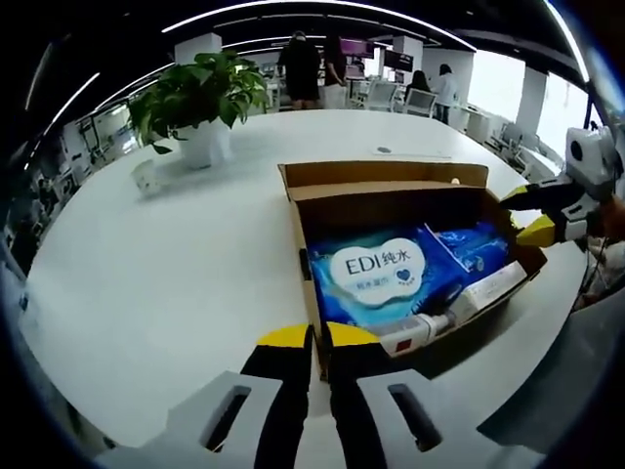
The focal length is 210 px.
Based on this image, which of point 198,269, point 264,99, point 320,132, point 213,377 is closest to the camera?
point 213,377

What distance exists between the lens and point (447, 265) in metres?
0.196

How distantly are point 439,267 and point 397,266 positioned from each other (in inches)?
1.98

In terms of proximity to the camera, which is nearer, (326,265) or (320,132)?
(326,265)

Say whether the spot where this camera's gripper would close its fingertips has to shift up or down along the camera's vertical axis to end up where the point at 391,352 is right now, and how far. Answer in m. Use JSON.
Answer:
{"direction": "down", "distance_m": 0.048}

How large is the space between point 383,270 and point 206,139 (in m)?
0.477

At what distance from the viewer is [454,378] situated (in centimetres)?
14.3

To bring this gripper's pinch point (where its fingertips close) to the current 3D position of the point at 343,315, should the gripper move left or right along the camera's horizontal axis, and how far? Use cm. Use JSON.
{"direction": "right", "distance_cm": 2.4}

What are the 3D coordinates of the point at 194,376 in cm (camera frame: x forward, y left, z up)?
(14.8, 13.1, -15.1)

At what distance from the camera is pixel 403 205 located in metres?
0.231

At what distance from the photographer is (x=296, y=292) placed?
23.0 cm

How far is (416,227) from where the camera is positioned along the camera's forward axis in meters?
0.245

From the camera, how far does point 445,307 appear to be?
0.179 m

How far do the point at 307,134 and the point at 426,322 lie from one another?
62.2 cm

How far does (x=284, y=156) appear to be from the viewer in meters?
0.487

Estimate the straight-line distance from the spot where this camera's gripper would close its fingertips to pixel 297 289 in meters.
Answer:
0.112

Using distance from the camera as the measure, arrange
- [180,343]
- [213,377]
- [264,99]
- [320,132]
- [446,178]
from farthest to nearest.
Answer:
[320,132] > [264,99] > [446,178] > [180,343] > [213,377]

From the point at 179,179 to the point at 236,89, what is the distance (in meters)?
0.274

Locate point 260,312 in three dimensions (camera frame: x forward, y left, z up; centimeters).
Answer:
(21.1, 6.6, -8.8)

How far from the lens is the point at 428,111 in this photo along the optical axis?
2.417 m

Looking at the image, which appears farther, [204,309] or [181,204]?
[181,204]

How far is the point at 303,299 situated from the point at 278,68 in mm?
3004

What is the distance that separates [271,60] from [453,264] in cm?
677.2

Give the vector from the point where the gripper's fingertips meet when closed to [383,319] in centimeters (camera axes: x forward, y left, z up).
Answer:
(5.9, -6.5, -3.5)

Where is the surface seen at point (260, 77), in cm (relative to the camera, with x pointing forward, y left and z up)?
(42.9, 16.1, 42.3)

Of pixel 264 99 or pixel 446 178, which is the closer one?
pixel 446 178

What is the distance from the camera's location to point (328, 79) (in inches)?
84.54
